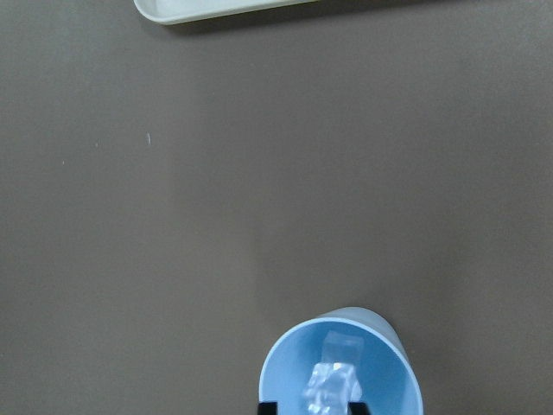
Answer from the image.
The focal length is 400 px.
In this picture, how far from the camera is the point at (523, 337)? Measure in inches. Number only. 9.3
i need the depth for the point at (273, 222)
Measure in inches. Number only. 11.3
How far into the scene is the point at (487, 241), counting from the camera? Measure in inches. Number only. 9.6
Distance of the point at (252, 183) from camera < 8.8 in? No
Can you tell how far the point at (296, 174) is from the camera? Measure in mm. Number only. 283
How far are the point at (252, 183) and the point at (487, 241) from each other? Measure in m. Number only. 0.159
